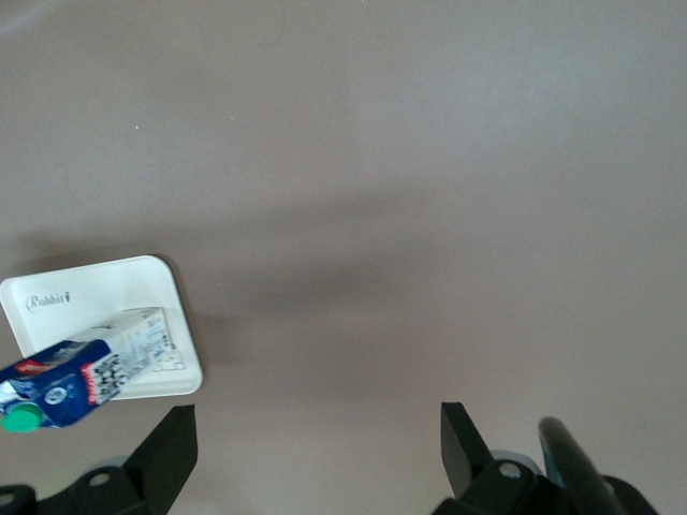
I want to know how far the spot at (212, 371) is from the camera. 61.9cm
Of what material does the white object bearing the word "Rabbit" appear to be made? Plastic
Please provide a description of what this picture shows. A blue and white carton with a green cap lies on a white tray on a plain greyish surface, with black gripper parts visible along the bottom edge.
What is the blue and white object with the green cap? A drink carton
